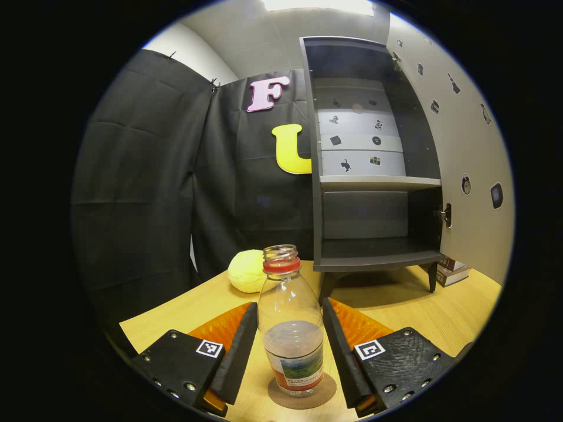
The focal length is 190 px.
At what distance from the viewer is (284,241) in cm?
96.7

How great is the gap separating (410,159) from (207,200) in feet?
3.664

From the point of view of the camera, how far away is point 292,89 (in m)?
1.011

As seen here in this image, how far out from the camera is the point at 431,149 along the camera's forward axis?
0.388 metres

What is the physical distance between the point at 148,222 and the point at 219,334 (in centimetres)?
103.9

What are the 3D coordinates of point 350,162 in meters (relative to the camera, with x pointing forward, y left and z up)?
(0.676, -0.270, 0.218)

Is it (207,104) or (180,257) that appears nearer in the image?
(180,257)

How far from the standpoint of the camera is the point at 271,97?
1057mm

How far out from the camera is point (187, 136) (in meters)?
1.125

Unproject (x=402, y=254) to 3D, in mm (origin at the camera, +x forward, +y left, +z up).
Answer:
(418, -330, -134)

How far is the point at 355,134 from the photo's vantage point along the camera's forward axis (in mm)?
659

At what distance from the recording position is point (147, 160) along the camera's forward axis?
2.795ft

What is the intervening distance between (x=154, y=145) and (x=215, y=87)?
99.9 centimetres

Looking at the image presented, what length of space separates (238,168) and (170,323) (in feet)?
3.097

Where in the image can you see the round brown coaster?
(302, 402)

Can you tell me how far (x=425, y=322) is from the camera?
0.843 ft

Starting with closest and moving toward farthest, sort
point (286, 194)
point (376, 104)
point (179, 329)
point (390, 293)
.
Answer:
1. point (179, 329)
2. point (390, 293)
3. point (376, 104)
4. point (286, 194)

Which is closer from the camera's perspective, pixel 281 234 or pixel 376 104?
pixel 376 104
